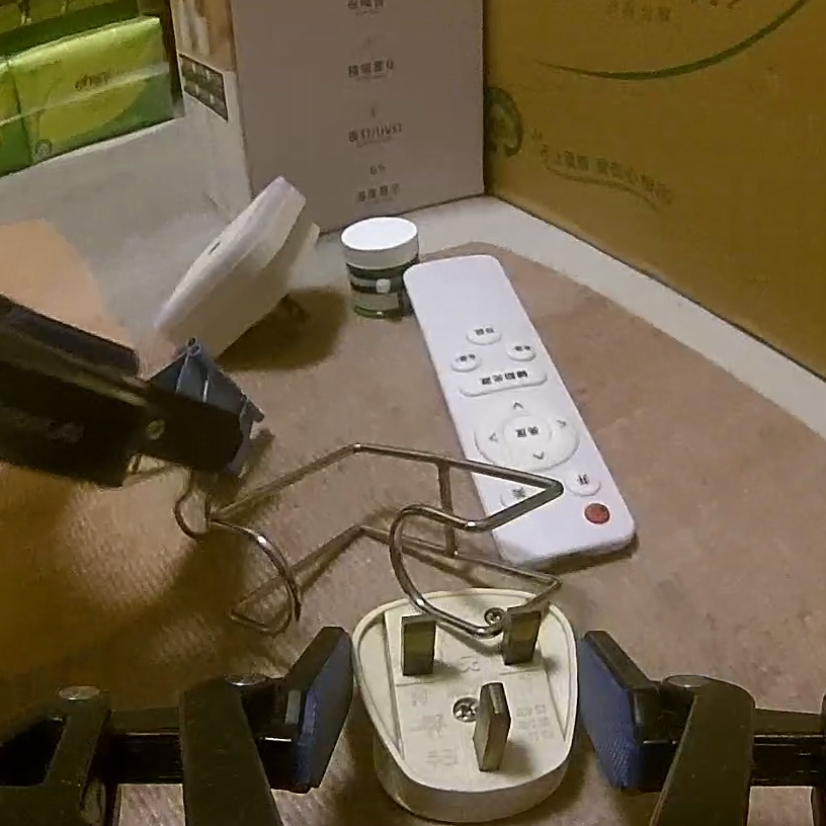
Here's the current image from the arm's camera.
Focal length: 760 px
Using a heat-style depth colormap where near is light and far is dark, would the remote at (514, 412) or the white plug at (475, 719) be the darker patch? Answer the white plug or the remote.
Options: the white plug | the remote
the remote

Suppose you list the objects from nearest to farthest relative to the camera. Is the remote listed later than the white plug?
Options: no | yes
yes

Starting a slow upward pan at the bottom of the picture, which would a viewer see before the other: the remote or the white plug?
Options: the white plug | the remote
the white plug

